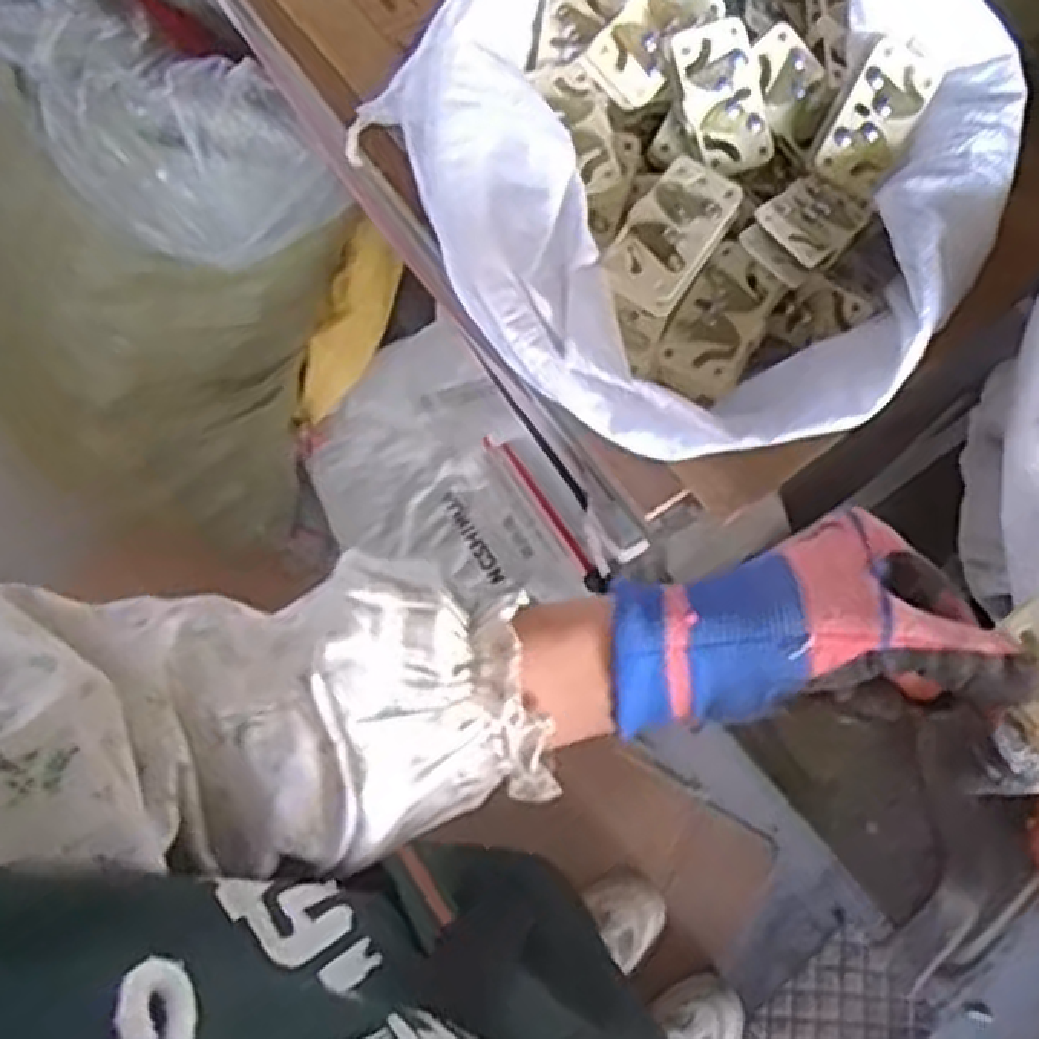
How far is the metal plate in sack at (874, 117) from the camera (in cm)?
58.4
